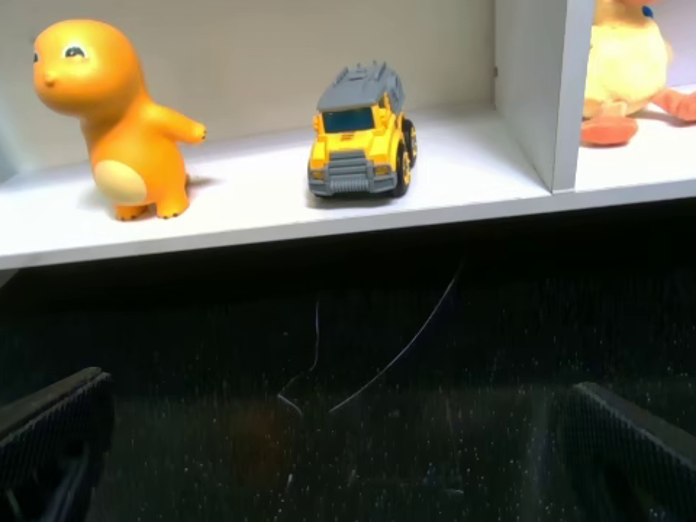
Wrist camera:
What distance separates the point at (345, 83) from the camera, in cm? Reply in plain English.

30.3 cm.

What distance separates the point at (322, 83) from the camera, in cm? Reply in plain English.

44.6 cm.

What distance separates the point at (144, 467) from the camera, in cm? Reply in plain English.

26.9 cm.

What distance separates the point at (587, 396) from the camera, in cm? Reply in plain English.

9.4 cm.

